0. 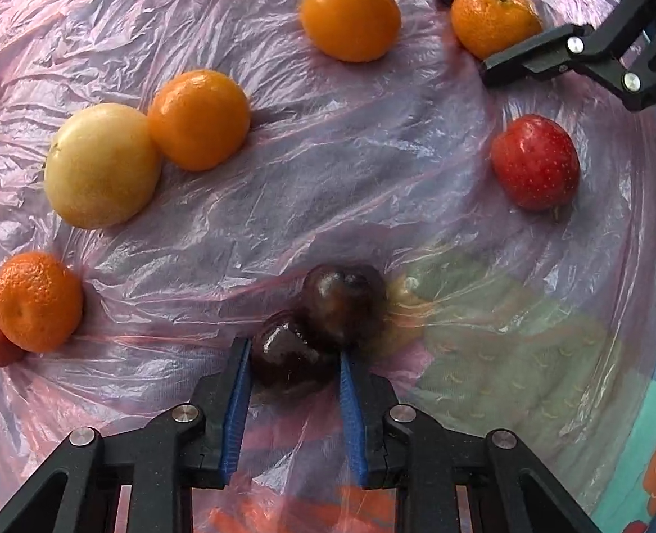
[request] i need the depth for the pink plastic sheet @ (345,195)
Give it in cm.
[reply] 11.7 cm
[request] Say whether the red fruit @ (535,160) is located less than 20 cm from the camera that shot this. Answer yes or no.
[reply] yes
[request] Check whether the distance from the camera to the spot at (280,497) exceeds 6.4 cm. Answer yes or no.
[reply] yes
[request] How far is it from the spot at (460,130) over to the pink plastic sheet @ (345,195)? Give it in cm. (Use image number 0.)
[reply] 5.3 cm
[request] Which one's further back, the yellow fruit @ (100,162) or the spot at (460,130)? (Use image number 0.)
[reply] the spot at (460,130)
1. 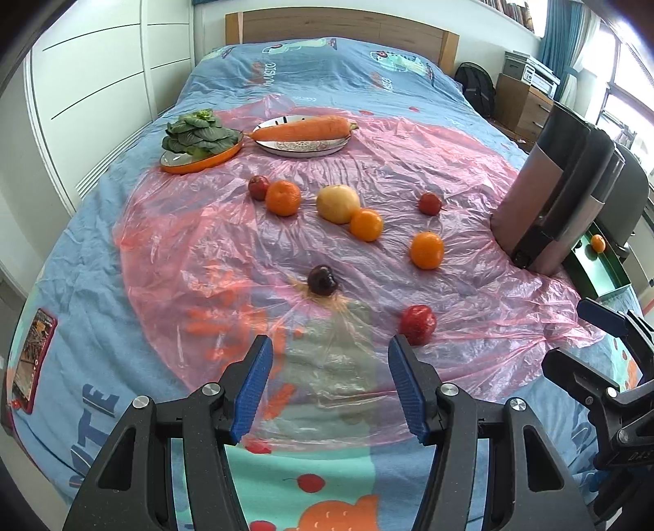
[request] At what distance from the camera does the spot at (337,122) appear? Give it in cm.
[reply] 40.9 cm
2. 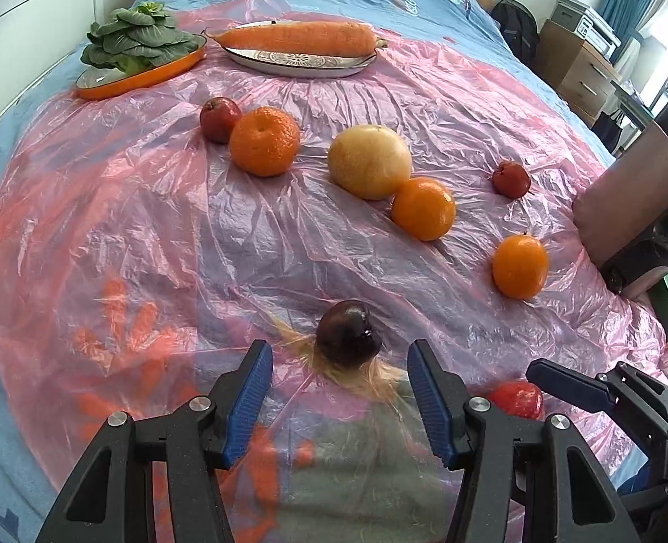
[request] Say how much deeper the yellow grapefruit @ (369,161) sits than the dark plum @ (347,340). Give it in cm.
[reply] 3.9 cm
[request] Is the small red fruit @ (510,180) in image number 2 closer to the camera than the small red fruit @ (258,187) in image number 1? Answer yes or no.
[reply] yes
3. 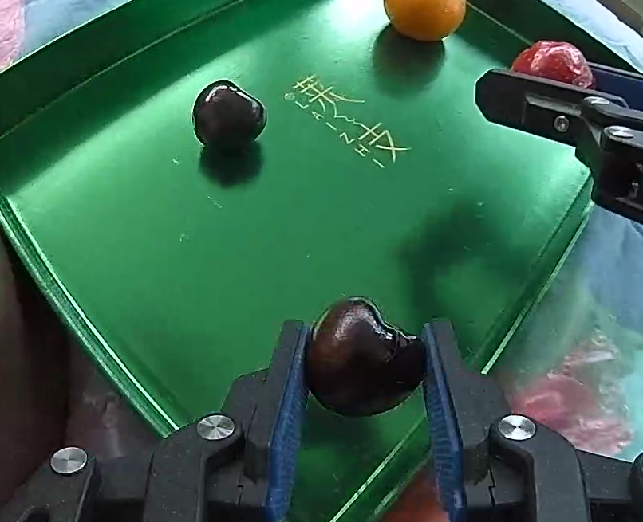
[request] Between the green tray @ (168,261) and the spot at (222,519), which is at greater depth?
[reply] the green tray @ (168,261)
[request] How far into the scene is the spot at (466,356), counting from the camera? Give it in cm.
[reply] 17.3 cm
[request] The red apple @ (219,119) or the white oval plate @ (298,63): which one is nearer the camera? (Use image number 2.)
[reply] the red apple
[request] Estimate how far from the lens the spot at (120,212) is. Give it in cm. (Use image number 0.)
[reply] 11.1 cm
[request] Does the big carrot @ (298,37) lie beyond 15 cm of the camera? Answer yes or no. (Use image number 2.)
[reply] yes
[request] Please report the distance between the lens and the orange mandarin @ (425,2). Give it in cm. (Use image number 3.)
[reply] 22.6 cm
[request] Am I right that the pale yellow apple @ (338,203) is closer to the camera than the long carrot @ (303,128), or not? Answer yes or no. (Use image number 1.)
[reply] yes
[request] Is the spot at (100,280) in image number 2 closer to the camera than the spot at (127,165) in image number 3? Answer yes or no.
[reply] yes
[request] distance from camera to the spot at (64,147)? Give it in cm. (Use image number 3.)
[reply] 19.1 cm
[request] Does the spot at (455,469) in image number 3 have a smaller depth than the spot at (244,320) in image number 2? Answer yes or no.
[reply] yes
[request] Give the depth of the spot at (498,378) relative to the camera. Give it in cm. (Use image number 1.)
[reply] 18.5 cm
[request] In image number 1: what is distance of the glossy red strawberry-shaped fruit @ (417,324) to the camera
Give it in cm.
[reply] 20.2 cm
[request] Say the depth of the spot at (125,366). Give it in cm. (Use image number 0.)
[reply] 11.3 cm
